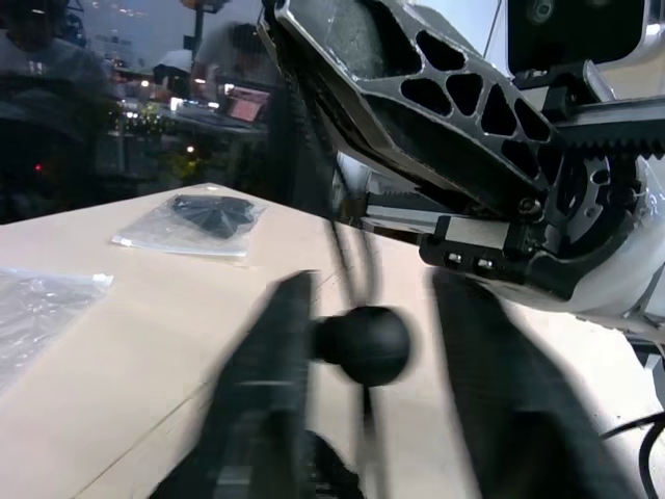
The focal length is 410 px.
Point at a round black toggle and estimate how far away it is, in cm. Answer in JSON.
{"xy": [361, 345], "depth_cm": 9.4}
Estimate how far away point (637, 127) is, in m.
0.085
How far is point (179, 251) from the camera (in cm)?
53.9
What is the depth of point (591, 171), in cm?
9.3
